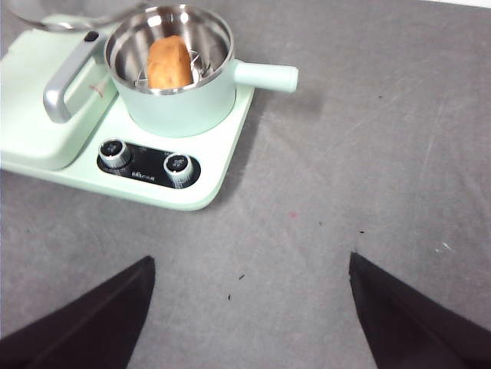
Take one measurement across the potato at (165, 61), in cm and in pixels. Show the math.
Real size ≈ 5.2 cm
Endpoints: (147, 63), (191, 60)
Size in the image = sqrt((191 - 147)^2 + (63 - 60)^2) = 44 px
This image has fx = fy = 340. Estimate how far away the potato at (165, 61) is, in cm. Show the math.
Distance from the camera = focal length * real size / size in the image = 340 * 5.2 / 44 = 40.2 cm
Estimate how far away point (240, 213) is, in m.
0.463
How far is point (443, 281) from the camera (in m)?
0.415
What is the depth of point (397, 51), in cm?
62.1
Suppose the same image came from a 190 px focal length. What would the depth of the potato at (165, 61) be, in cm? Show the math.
Distance from the camera = focal length * real size / size in the image = 190 * 5.2 / 44 = 22.5 cm
